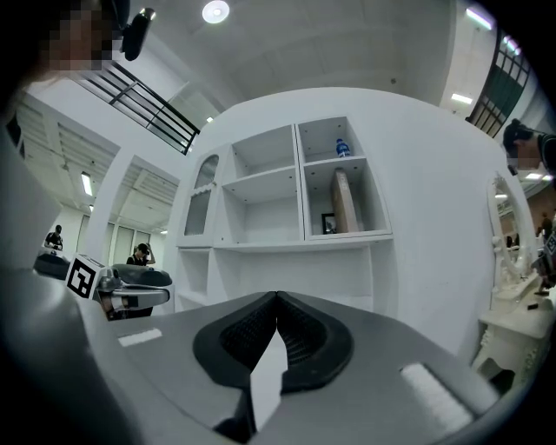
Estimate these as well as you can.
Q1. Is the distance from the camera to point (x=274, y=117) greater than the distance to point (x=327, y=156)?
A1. yes

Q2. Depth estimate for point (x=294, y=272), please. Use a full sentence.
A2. Seen from the camera, point (x=294, y=272) lies at a depth of 65.6 centimetres.

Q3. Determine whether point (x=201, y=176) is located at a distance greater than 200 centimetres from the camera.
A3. no

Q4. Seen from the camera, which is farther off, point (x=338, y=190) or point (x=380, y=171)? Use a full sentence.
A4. Comparing point (x=338, y=190) with point (x=380, y=171), the object at greater depth is point (x=380, y=171).

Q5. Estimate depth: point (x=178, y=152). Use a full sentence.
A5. From the viewpoint of this photo, point (x=178, y=152) is 164.7 centimetres away.

